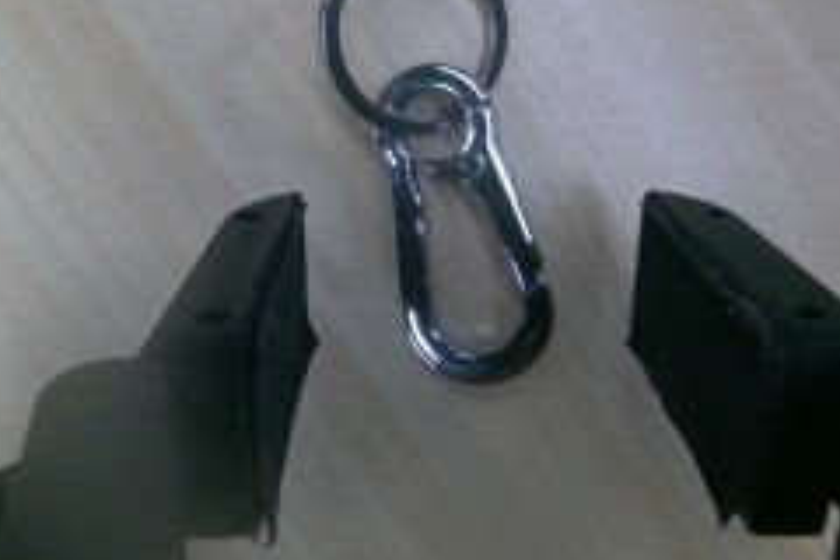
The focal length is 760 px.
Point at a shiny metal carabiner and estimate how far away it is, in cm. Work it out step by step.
Location: (470, 169)
Opposite edges: (417, 66), (495, 379)
Span in pixels = √((495 - 417)² + (379 - 66)²) = 323 px
Actual span ≈ 5.1 cm
Distance = focal length · actual span / span in pixels = 760 · 5.1 / 323 = 12.0 cm
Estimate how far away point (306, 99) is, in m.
0.119
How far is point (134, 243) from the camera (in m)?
0.121
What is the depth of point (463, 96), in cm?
11.8
